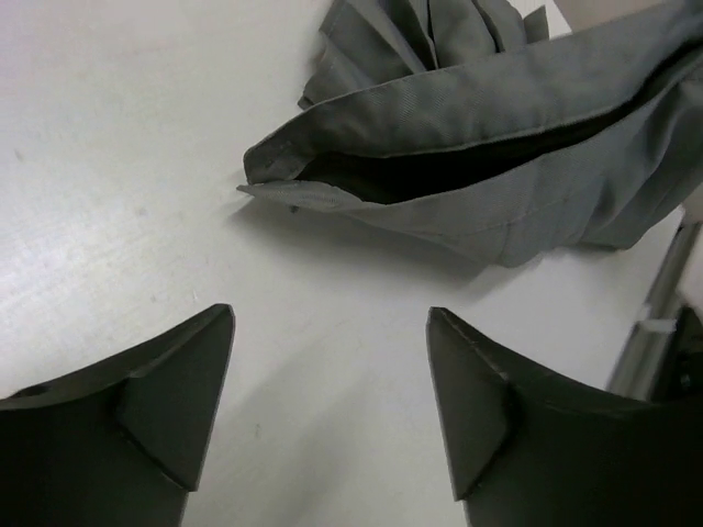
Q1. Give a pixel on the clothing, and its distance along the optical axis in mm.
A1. (494, 120), 218 mm

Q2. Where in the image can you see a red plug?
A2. No red plug in this image

